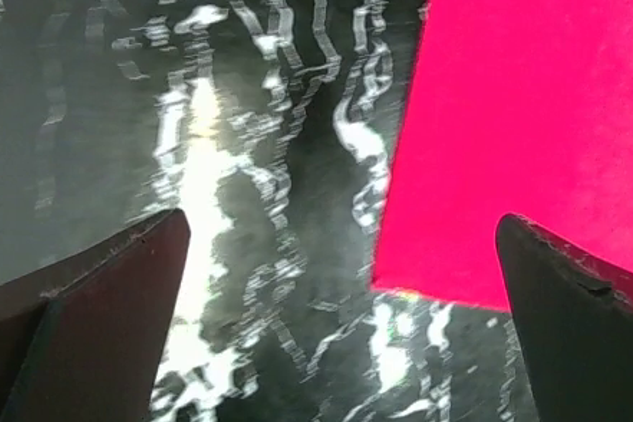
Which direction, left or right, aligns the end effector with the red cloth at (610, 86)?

right

